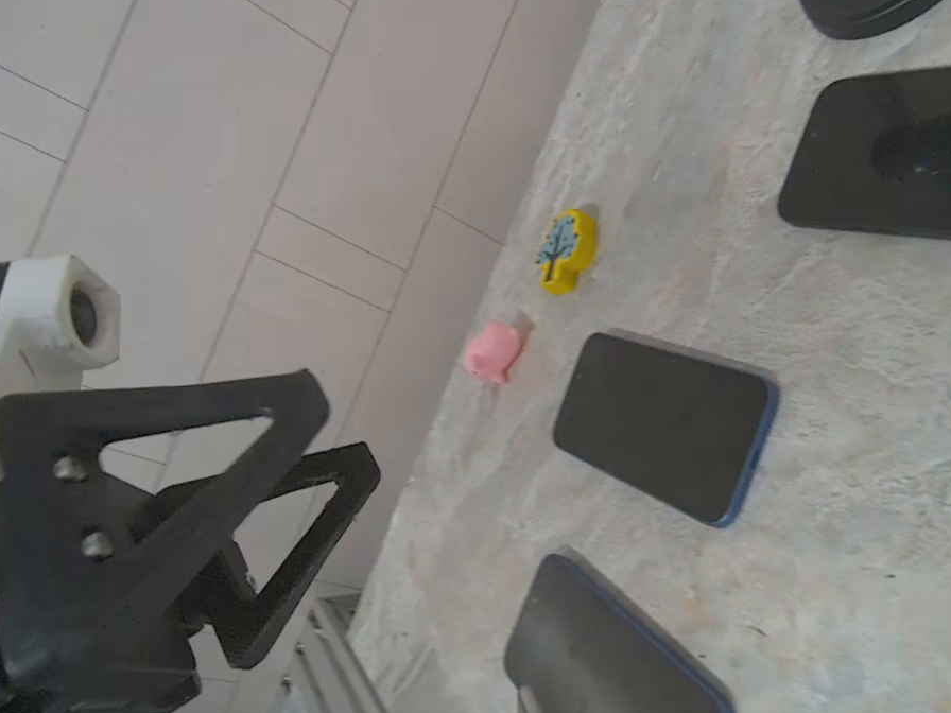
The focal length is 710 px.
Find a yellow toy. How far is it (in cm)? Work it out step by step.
Position in the image: (565, 255)
Opposite edges: (549, 291), (584, 214)
Size in the image = √((584 - 549)² + (291 - 214)²) = 85 px
Actual size ≈ 5.5 cm
Distance from the camera = focal length × actual size / size in the image = 710 × 5.5 / 85 = 45.9 cm
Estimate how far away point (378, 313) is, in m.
0.636
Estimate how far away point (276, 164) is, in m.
0.571
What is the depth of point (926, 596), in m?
0.259
